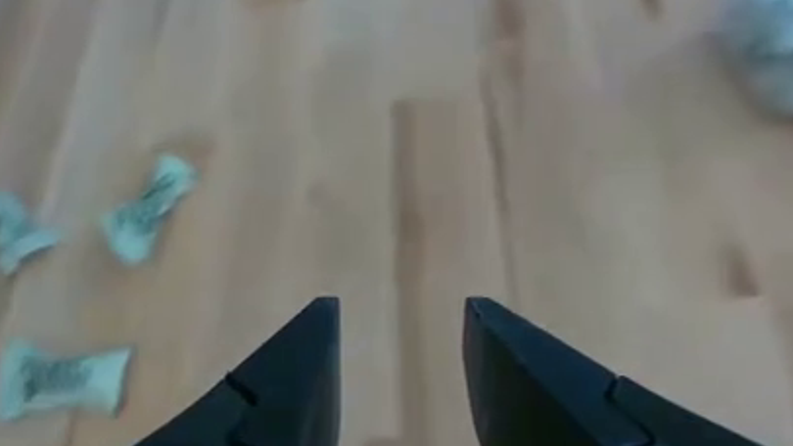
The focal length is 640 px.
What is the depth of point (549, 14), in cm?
31.1
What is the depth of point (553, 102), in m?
0.284
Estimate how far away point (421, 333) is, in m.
0.243
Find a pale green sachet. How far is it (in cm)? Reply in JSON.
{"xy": [134, 220], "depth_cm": 28.4}
